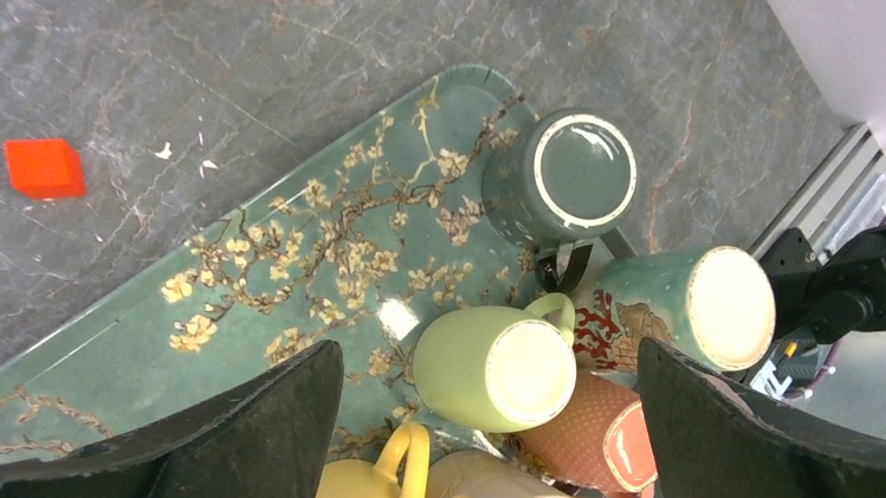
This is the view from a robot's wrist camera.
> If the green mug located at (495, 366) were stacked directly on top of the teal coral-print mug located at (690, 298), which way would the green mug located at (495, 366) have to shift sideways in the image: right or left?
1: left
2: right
2
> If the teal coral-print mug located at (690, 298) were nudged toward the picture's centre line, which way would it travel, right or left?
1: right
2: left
2
